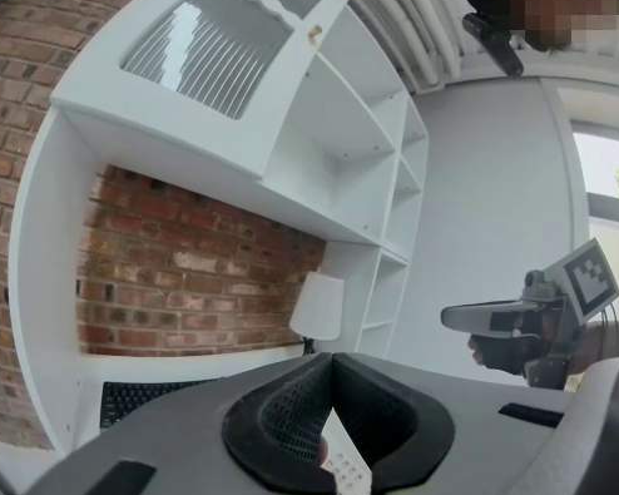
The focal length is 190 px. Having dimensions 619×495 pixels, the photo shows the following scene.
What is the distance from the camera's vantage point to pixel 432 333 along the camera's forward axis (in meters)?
0.763

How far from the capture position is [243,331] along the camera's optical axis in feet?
2.015

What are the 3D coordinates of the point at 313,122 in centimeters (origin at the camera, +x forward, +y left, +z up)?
(54.3, -0.8, 39.6)

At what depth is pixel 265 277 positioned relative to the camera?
0.656 meters

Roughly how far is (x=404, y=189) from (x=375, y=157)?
0.268m

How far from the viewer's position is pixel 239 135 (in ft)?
0.769

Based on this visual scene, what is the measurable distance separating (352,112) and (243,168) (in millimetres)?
396

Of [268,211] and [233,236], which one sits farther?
[233,236]

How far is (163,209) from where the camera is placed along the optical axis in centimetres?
43.6

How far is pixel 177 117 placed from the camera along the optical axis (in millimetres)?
181

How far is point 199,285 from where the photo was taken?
1.689 feet

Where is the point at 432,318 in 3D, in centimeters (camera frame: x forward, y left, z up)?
(78.3, -60.6, -35.0)

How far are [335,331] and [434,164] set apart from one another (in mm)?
1090

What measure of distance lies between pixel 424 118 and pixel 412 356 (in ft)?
4.985

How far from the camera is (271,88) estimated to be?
0.248m

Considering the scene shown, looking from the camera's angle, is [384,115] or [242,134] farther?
[384,115]

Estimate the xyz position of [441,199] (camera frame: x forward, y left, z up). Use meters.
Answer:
(0.885, -0.714, 0.272)

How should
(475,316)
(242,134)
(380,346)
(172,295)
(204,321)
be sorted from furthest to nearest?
(380,346) > (204,321) > (172,295) > (242,134) > (475,316)

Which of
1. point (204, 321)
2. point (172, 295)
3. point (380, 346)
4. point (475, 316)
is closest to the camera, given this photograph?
point (475, 316)

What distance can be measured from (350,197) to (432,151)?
801 millimetres

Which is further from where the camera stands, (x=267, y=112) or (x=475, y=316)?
(x=267, y=112)

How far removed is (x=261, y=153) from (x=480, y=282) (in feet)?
3.283

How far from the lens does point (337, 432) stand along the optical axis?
366mm
